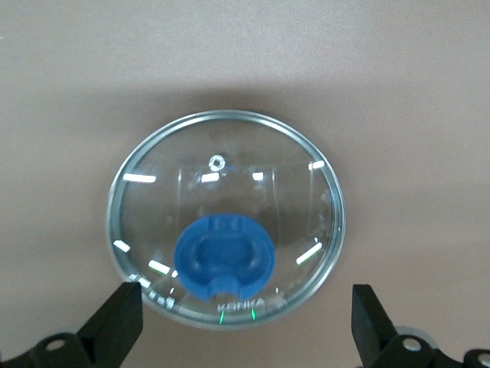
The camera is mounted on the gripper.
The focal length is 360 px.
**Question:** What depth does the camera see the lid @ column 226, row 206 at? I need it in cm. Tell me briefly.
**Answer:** Depth: 26.2 cm.

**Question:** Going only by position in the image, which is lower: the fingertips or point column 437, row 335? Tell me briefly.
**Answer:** In the image, point column 437, row 335 appears lower than the fingertips.

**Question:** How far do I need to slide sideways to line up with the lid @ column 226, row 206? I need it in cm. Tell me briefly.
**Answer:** From here, 2.3 cm left.

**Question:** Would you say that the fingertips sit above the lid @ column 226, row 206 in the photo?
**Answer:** No.

